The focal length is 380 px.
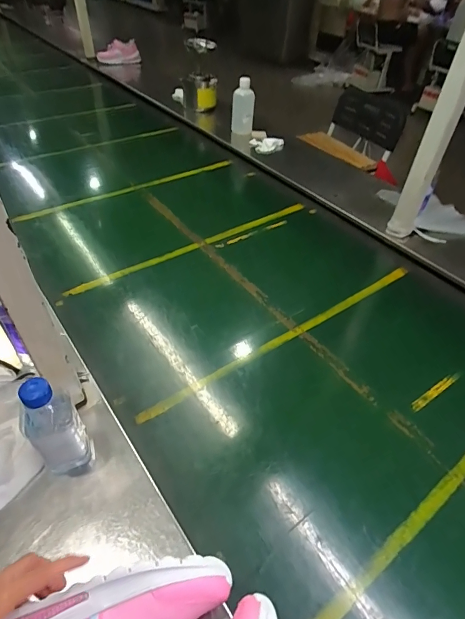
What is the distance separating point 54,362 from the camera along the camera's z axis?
503 millimetres

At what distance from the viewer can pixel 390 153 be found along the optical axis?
150.3 centimetres

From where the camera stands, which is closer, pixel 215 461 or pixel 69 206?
pixel 215 461

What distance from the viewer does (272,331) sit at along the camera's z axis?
2.482 feet

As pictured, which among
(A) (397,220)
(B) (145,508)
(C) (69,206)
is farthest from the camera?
(C) (69,206)

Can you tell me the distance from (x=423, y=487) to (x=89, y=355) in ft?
1.91

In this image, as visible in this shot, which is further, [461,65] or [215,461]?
[461,65]

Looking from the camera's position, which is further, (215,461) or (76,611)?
(215,461)

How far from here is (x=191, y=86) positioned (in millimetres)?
1409

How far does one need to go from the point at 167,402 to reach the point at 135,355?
0.403 feet

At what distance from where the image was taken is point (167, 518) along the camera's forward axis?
0.48 m

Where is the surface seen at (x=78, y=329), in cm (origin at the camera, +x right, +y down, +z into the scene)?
(-30.3, 4.0, 74.4)

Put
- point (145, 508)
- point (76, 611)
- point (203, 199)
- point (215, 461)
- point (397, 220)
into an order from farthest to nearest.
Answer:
point (203, 199) → point (397, 220) → point (215, 461) → point (145, 508) → point (76, 611)

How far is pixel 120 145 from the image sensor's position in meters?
1.37

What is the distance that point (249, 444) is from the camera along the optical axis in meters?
0.58

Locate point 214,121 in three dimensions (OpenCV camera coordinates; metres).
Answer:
(-0.072, -0.737, 1.481)

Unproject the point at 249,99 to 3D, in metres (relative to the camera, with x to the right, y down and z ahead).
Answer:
(0.054, -0.689, 1.241)

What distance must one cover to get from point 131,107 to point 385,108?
3.363 feet

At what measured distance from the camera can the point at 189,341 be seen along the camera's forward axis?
28.73 inches

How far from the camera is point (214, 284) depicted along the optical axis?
82.9 cm

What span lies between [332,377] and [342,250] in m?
0.39

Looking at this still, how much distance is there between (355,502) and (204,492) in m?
0.21

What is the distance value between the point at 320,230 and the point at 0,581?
0.90 metres
